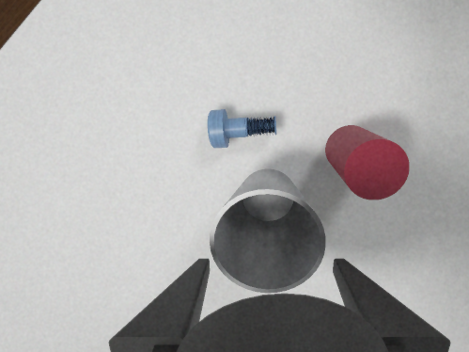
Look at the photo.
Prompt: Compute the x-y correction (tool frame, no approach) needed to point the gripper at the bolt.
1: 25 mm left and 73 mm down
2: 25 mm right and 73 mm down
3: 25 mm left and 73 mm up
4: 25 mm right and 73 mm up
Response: 3: 25 mm left and 73 mm up

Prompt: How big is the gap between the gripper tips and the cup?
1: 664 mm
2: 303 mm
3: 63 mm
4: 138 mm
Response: 3: 63 mm

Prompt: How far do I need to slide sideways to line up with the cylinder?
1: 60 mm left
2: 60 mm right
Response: 2: 60 mm right

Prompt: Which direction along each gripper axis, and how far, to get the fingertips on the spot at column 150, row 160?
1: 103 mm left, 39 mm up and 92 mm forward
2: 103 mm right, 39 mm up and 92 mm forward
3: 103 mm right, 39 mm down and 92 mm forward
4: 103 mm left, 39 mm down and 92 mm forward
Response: 1: 103 mm left, 39 mm up and 92 mm forward

